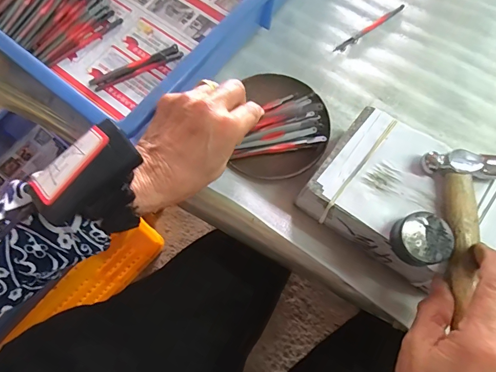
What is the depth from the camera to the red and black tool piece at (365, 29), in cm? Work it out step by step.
Edges: (334, 52), (404, 5)
True size across the line of sight ≈ 9.5 cm
Size in the image = sqrt((404 - 334)^2 + (52 - 5)^2) = 84 px
Focal length ≈ 370 px
Depth = focal length * true size / size in the image = 370 * 9.5 / 84 = 41.8 cm
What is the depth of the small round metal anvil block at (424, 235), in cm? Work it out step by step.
Edges: (388, 240), (453, 240)
True size across the line of sight ≈ 4.9 cm
Size in the image = 453 - 388 = 65 px
Depth = focal length * true size / size in the image = 370 * 4.9 / 65 = 27.9 cm
